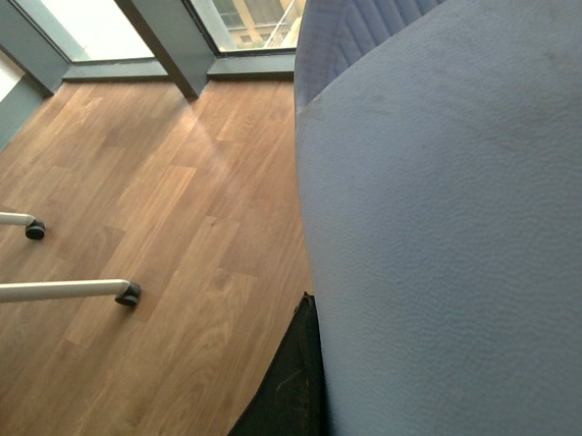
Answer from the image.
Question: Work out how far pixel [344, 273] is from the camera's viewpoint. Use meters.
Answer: 0.070

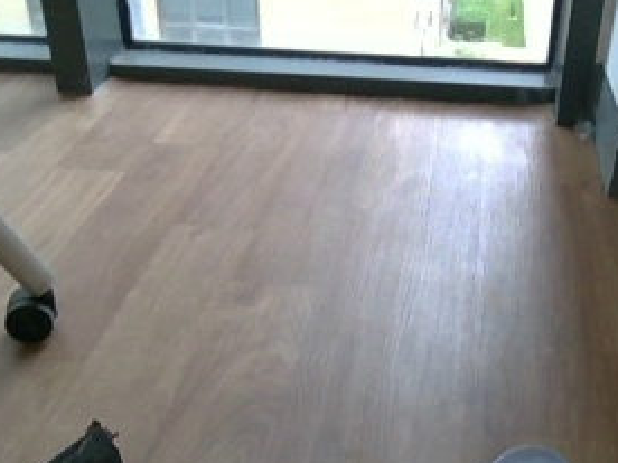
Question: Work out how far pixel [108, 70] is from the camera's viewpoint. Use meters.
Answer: 1.632

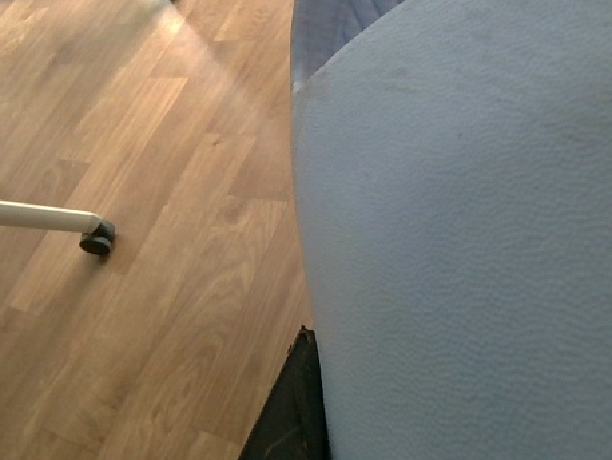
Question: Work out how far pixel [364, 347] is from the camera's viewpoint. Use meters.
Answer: 0.069

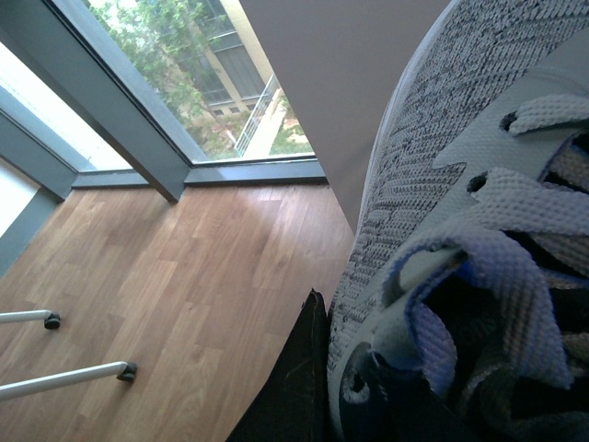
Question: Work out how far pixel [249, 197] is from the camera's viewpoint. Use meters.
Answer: 1.326

